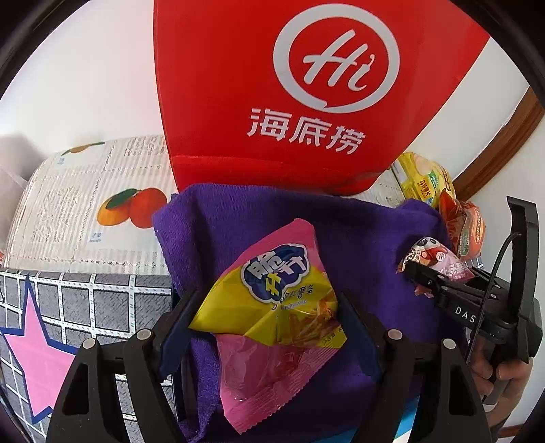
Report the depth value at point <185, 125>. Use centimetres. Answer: From the viewpoint of this photo, point <185, 125> is 12.9 cm away.
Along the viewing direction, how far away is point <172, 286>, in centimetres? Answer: The distance from the camera to point <172, 286> is 12.8 cm.
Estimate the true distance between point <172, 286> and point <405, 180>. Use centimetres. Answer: The straight-line distance between point <172, 286> and point <405, 180> is 34.8 cm.
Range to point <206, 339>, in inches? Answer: The estimated depth of point <206, 339> from the camera is 4.9 in.
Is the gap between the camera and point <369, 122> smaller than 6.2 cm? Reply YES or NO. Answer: NO
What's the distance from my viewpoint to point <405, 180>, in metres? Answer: Point <405, 180> sits 0.279 m from the camera.
